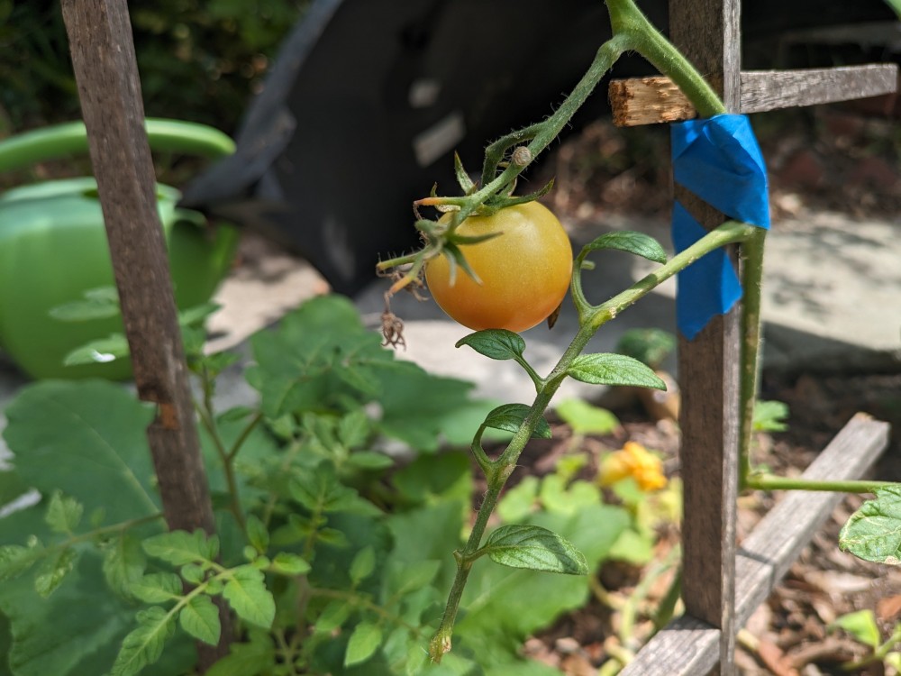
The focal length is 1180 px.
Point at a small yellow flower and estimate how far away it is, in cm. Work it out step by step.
Pixel: (632, 468)
Endpoints: (601, 463), (662, 471)
Span in pixels = √((662 - 601)² + (471 - 463)²) = 62 px
Actual span ≈ 3.5 cm
Distance = focal length · actual span / span in pixels = 1180 · 3.5 / 62 = 66.6 cm
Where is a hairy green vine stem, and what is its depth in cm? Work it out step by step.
Pixel: (548, 394)
Endpoints: (429, 653), (732, 221)
Span in pixels = √((732 - 429)² + (653 - 221)²) = 528 px
Actual span ≈ 14.4 cm
Distance = focal length · actual span / span in pixels = 1180 · 14.4 / 528 = 32.2 cm
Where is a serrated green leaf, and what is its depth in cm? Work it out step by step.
Pixel: (534, 550)
Endpoints: (487, 540), (587, 563)
Span in pixels = √((587 - 487)² + (563 - 540)²) = 103 px
Actual span ≈ 2.7 cm
Distance = focal length · actual span / span in pixels = 1180 · 2.7 / 103 = 30.9 cm
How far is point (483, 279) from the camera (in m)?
0.311
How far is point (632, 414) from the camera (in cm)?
85.0
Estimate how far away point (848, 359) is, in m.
0.870
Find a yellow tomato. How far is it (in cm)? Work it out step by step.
Pixel: (506, 270)
Endpoints: (445, 310), (564, 232)
Span in pixels = √((564 - 445)² + (310 - 232)²) = 142 px
Actual span ≈ 3.8 cm
Distance = focal length · actual span / span in pixels = 1180 · 3.8 / 142 = 31.6 cm
